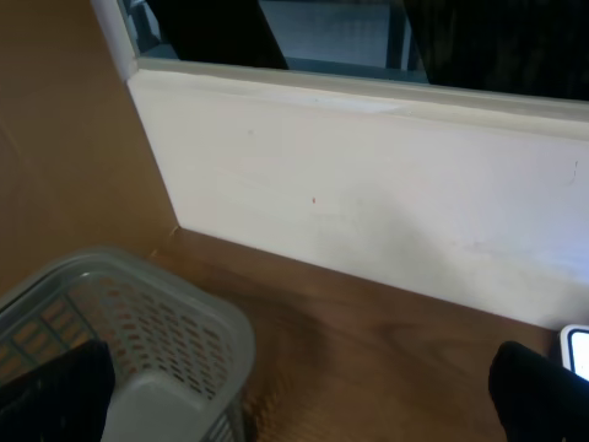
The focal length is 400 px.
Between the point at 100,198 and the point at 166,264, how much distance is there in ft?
0.688

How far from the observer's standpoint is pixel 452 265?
26.36 inches

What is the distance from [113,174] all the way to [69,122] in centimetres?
12.8

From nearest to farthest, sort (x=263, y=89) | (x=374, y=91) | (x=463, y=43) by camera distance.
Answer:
(x=463, y=43) → (x=374, y=91) → (x=263, y=89)

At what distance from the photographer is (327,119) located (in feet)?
1.927

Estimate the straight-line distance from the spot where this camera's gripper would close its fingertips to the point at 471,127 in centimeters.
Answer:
49.3

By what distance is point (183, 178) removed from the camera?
81.5 centimetres

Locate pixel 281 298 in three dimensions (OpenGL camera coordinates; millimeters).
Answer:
(-25, -149, -765)

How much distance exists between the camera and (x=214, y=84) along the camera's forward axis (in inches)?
24.99

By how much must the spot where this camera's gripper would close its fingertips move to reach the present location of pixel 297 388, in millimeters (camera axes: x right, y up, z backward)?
(5, -233, -538)

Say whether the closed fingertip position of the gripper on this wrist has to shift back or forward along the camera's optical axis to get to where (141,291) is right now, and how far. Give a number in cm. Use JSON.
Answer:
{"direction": "forward", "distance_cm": 38.9}

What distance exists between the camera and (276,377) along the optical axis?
0.650 m

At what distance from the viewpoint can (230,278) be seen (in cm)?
81.5

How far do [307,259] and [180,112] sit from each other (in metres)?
0.371

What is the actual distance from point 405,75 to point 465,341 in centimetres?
44.4

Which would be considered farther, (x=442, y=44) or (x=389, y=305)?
(x=389, y=305)

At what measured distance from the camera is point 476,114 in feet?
1.624

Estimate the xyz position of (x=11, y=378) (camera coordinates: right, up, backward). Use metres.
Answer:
(-0.331, -0.185, -0.465)

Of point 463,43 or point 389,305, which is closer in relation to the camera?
point 463,43

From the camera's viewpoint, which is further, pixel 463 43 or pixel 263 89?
pixel 263 89

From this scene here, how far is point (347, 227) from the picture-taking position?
2.342 feet

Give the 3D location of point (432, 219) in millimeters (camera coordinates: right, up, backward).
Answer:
(217, 3, -624)

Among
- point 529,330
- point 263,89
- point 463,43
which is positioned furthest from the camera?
point 529,330

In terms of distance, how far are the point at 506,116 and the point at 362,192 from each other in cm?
23.7

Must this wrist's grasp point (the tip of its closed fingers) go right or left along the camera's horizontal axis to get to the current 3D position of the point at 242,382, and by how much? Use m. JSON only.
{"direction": "left", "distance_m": 0.048}

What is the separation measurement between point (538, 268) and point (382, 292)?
26.5 centimetres

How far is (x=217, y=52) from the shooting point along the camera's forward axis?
651mm
